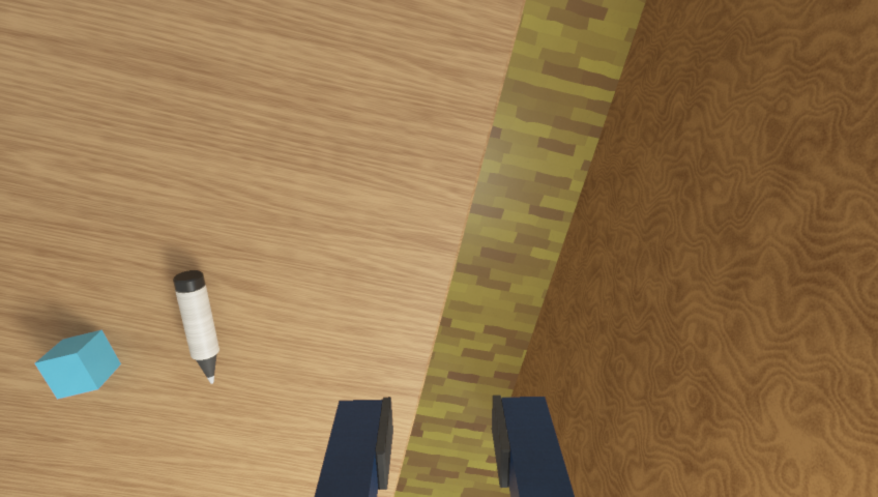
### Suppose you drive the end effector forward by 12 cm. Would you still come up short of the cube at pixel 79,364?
Yes.

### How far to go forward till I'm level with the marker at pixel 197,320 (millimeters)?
Approx. 190 mm.

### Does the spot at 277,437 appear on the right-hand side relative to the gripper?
No.

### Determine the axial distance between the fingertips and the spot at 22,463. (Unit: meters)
Approx. 0.201 m.

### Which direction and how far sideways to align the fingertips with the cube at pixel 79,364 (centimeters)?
Left by 23.7 cm.

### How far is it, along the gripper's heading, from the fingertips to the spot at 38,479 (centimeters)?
Approx. 20.1 cm.

